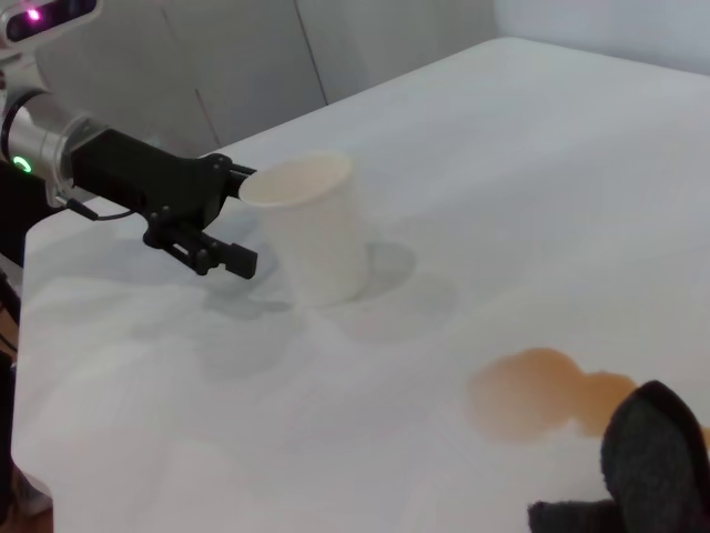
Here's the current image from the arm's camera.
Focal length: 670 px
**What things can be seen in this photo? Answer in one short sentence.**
A robot arm with a black gripper, a white cup, a brownish-orange spill and a dark fuzzy object are on or around a white table.

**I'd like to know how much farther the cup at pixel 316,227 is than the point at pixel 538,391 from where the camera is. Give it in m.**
0.071m.

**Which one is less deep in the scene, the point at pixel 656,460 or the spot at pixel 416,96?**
The point at pixel 656,460.

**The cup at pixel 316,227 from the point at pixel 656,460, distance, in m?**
0.231m.

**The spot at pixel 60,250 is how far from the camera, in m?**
0.630m.

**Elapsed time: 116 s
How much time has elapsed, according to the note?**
116 seconds

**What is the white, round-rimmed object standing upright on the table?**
A cup

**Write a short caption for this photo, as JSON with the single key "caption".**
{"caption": "A robot gripper beside a white cup on a table with a brownish spill"}

